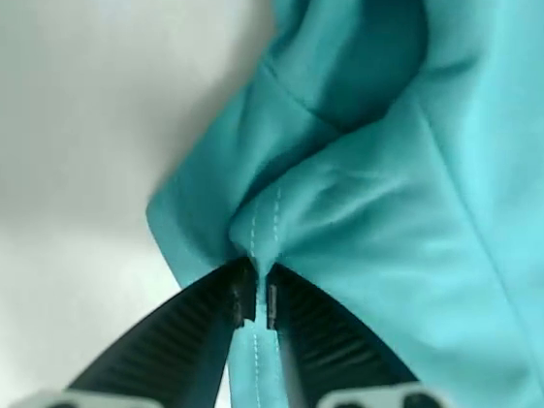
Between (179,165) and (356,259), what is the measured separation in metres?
0.055

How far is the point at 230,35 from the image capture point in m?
0.095

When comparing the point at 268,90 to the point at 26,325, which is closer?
the point at 268,90

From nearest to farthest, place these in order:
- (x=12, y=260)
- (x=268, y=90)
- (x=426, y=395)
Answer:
(x=426, y=395)
(x=268, y=90)
(x=12, y=260)

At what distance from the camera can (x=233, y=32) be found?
95 mm

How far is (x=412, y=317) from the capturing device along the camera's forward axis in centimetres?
13.6

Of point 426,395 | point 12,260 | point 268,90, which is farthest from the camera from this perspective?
point 12,260

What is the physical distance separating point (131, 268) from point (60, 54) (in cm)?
6.1

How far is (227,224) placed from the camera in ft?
0.390

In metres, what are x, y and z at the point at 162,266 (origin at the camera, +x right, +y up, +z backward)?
(-0.032, -0.018, -0.128)

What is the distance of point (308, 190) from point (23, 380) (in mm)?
130

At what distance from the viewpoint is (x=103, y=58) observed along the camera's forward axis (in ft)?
0.329

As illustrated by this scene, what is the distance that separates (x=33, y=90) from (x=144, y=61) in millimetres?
29

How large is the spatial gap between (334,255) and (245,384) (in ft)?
0.190

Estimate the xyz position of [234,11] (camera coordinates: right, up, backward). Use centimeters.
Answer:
(-0.8, 4.0, -9.3)

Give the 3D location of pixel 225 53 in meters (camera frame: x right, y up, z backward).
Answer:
(-0.010, 0.033, -0.097)

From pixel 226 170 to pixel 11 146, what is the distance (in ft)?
0.182

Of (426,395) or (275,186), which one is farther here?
(275,186)

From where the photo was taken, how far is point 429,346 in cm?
14.3

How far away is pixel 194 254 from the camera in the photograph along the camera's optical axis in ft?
0.405

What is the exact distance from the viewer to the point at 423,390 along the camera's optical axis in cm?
7.7

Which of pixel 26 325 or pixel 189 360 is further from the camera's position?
pixel 26 325

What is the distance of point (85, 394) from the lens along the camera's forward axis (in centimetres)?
7.5
